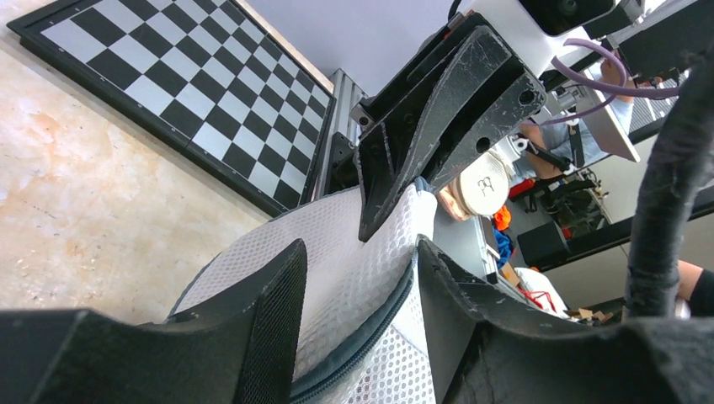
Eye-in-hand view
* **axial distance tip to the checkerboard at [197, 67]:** 31.8 centimeters
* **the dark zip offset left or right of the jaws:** Left: 1.1 centimeters
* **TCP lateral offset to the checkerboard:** Left: 19.7 centimeters
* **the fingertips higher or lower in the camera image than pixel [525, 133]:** Lower
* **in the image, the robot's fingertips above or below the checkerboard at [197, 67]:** Below
